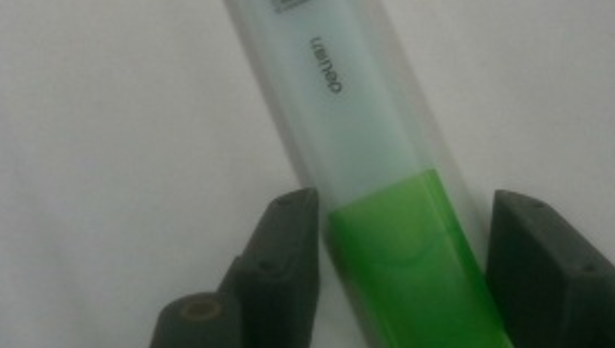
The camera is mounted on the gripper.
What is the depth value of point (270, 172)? 0.115 m
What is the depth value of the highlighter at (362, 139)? 0.105 m
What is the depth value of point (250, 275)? 0.069 m
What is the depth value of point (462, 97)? 0.112 m
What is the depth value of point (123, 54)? 0.123 m
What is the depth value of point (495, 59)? 0.113 m
